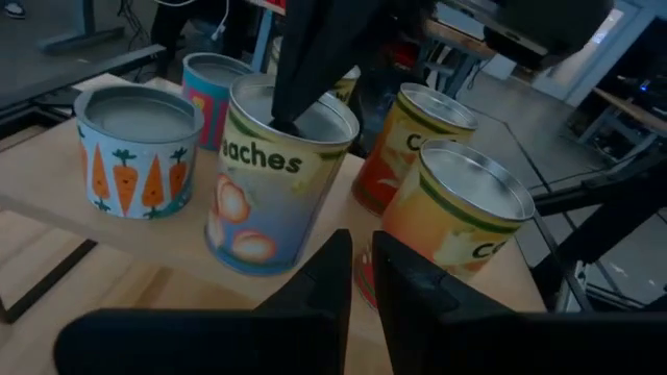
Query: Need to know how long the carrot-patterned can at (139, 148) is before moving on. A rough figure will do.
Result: approximately 8 cm
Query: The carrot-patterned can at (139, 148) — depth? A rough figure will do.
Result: approximately 17 cm
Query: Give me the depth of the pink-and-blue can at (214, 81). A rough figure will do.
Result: approximately 26 cm
